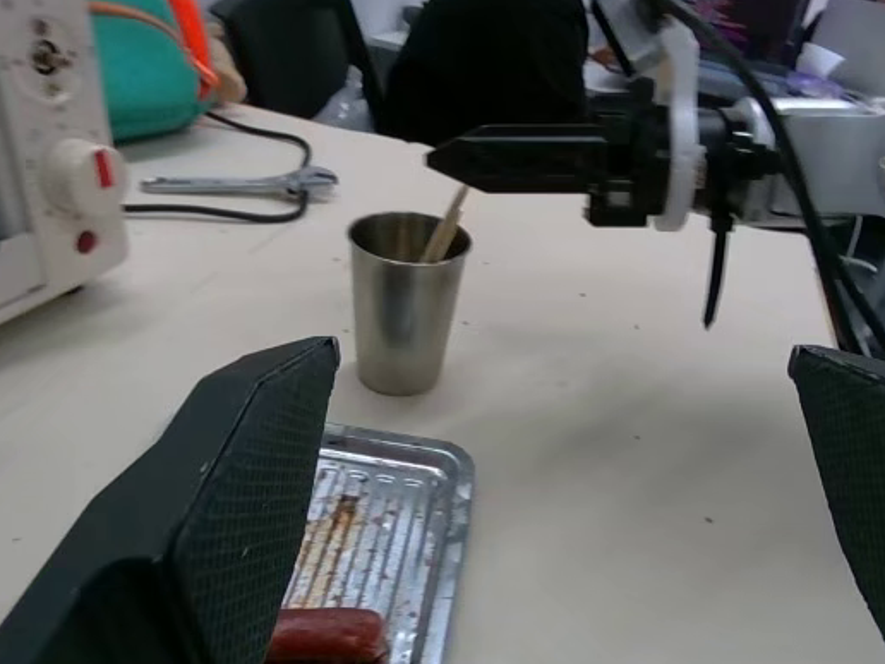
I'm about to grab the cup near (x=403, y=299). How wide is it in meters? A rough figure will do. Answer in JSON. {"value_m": 0.05}
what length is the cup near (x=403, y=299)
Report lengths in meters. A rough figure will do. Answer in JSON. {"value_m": 0.10}
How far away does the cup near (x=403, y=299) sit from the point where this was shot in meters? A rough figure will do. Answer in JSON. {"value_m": 0.32}
